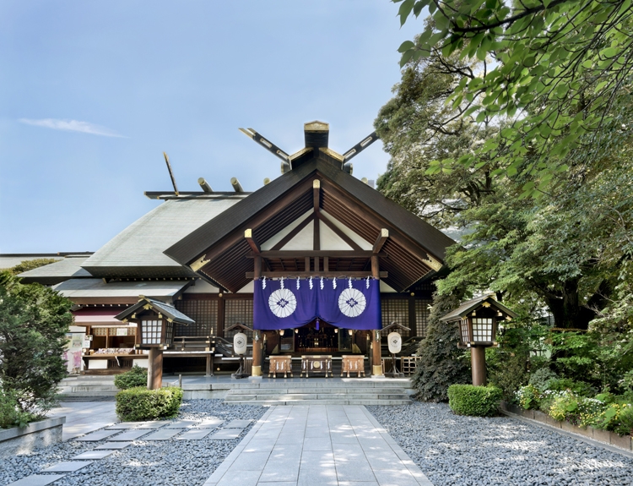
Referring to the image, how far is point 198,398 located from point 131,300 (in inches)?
199

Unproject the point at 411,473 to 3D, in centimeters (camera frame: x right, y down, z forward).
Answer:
(99, 241, 437)

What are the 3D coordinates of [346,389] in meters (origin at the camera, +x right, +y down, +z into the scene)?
(0.75, 3.67, 10.49)

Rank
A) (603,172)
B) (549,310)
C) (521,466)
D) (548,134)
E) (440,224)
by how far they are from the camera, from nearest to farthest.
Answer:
(548,134) → (521,466) → (603,172) → (549,310) → (440,224)

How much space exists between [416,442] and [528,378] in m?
3.35

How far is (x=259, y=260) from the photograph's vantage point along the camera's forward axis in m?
12.9

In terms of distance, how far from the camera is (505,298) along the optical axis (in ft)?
34.3

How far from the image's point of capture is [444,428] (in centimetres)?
693

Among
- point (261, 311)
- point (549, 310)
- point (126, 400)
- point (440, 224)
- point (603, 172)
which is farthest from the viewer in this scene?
point (440, 224)

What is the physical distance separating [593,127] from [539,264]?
3471 millimetres

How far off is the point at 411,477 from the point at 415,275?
9569 mm

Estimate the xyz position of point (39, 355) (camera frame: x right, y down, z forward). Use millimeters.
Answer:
(-3869, 1566, 5824)

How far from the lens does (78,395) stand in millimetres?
11625

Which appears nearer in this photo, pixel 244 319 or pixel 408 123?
pixel 408 123

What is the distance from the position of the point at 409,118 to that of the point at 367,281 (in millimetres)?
4814

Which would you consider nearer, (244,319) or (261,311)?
(261,311)

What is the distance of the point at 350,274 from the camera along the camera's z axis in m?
12.8

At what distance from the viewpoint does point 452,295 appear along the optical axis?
10.1m

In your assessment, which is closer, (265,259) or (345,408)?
(345,408)

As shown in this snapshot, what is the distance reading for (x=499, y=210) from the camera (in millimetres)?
8484

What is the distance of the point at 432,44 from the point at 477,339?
22.0ft

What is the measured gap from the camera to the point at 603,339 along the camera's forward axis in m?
7.31

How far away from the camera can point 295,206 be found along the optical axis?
43.2ft
